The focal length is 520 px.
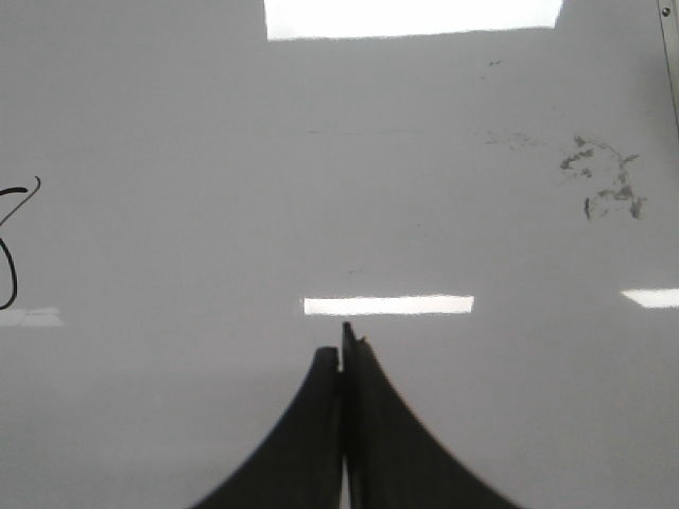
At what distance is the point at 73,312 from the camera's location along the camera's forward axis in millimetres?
342

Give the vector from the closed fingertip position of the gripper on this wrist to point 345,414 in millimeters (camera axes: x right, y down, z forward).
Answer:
(-1, -3, -28)

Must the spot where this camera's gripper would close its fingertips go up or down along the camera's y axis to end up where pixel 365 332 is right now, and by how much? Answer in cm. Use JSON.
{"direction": "down", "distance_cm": 2.6}

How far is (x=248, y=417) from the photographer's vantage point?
0.328 m

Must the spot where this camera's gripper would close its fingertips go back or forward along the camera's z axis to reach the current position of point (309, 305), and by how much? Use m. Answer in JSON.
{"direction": "forward", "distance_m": 0.222}

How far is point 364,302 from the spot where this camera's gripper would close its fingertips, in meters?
0.222

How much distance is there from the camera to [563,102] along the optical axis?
1.171 ft

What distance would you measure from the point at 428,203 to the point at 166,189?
17.7 cm

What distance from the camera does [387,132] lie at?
0.357 metres

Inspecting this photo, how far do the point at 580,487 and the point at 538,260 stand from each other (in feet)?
0.452

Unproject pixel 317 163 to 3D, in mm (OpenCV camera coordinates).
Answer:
(-13, -53, 355)

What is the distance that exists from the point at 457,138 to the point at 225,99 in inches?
6.38

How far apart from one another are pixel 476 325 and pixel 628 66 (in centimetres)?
20.7

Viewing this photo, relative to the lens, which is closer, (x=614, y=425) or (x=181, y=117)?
(x=614, y=425)

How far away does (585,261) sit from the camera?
0.338 meters

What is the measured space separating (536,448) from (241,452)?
0.180 meters

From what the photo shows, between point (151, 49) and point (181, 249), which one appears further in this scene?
point (151, 49)

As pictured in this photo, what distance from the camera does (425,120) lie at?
0.358 meters

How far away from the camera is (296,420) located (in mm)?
82

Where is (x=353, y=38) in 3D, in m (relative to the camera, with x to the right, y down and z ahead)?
(0.012, -0.143, 0.369)

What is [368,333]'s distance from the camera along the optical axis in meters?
0.335

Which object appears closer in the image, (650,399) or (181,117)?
(650,399)

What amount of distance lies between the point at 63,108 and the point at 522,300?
336 millimetres

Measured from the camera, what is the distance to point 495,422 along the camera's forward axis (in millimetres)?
323

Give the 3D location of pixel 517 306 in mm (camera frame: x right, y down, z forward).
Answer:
(115, 41, 335)
